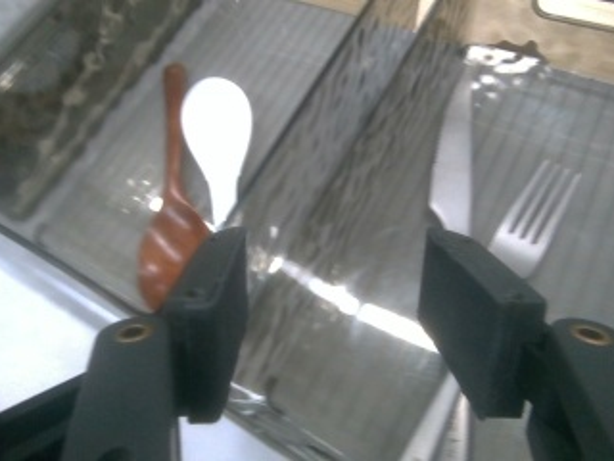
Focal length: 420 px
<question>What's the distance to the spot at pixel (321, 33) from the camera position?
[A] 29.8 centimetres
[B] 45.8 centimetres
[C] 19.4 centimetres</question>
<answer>[A] 29.8 centimetres</answer>
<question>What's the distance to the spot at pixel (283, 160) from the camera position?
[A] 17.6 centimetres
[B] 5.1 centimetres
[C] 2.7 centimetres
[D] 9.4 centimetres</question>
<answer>[A] 17.6 centimetres</answer>
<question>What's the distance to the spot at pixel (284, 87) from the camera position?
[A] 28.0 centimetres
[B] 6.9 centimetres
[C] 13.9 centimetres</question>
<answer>[A] 28.0 centimetres</answer>
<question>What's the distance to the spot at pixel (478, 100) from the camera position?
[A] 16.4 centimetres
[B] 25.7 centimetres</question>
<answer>[B] 25.7 centimetres</answer>
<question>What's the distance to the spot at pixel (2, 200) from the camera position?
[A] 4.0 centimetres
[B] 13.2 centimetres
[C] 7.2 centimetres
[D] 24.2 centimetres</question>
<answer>[D] 24.2 centimetres</answer>
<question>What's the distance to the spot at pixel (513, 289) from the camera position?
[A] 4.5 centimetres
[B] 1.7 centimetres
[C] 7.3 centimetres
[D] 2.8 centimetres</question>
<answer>[C] 7.3 centimetres</answer>
